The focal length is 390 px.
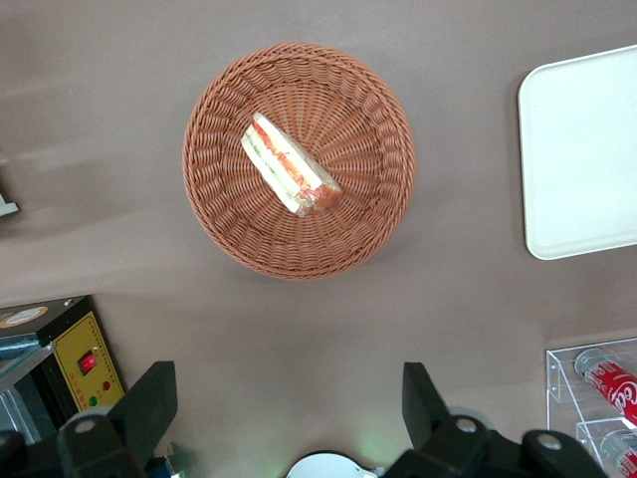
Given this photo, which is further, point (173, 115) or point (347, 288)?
point (347, 288)

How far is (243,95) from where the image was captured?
49.2 cm

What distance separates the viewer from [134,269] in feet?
1.933

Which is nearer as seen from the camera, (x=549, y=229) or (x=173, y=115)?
(x=173, y=115)

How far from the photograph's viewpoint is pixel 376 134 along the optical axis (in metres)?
0.507

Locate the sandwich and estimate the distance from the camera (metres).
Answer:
(292,167), 0.434 metres

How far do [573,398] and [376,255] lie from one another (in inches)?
16.20

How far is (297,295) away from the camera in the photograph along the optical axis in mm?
595

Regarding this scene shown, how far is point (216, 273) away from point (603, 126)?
0.576m

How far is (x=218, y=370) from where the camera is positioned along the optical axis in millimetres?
641

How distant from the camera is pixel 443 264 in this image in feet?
1.882

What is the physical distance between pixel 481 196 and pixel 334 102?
24.2 centimetres

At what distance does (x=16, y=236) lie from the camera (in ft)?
1.895

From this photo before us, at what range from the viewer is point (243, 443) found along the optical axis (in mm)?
684

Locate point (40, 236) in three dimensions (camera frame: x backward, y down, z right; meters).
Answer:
(-0.577, -0.012, -0.423)

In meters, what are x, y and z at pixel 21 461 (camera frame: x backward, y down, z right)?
(-0.097, 0.054, -0.075)

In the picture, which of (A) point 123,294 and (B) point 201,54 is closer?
(B) point 201,54

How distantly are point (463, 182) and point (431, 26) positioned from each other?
0.670 ft
